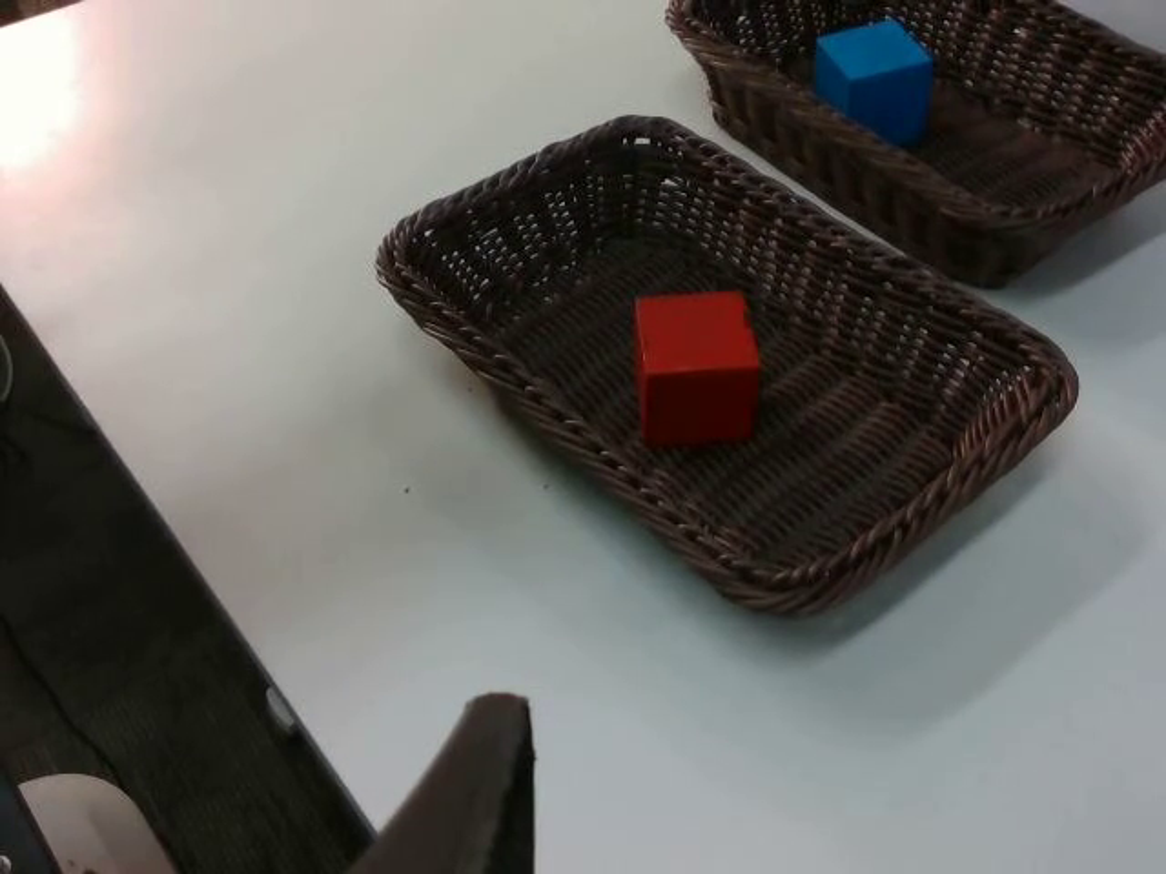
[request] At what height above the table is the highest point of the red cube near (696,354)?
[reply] 6.3 centimeters.
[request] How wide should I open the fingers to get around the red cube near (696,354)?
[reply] 5.2 centimeters.
